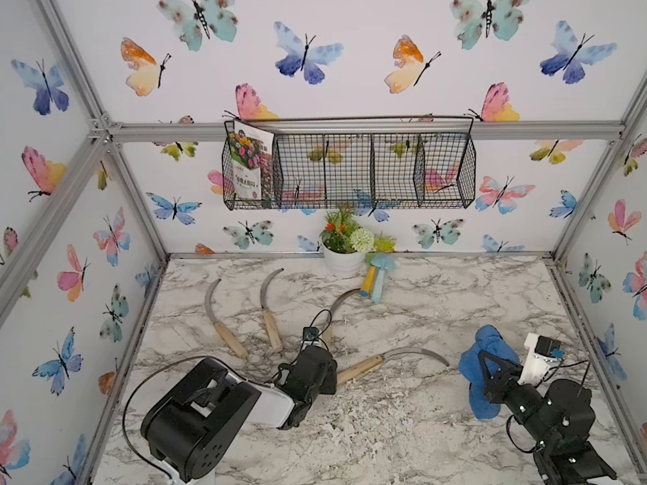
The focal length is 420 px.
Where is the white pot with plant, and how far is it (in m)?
(348, 245), 1.071 m
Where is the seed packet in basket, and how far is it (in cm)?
(249, 147), 89.5 cm
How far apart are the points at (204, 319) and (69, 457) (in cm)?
41.0
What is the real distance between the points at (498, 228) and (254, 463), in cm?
89.0
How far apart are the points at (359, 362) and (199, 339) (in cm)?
40.9
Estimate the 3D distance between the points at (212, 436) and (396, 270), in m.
0.81
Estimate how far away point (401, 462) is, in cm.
86.1
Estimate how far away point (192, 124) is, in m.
0.96
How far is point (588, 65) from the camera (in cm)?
86.9
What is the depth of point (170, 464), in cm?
52.5
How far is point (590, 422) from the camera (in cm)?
59.1
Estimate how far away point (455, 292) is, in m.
1.15
